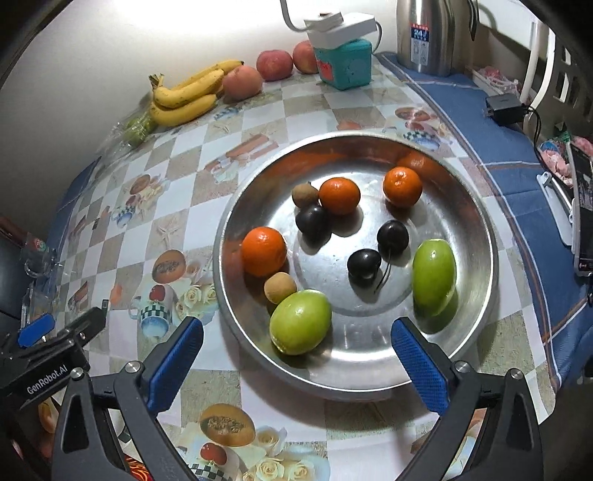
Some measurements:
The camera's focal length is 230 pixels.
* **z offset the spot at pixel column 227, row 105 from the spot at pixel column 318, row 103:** 6.1 centimeters
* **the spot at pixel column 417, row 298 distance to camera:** 14.5 centimeters
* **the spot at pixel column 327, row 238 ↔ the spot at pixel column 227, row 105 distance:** 34.3 centimeters
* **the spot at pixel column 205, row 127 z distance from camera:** 32.6 centimeters
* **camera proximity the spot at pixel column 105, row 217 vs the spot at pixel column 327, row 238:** The spot at pixel column 327, row 238
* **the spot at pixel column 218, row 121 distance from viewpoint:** 32.5 centimeters
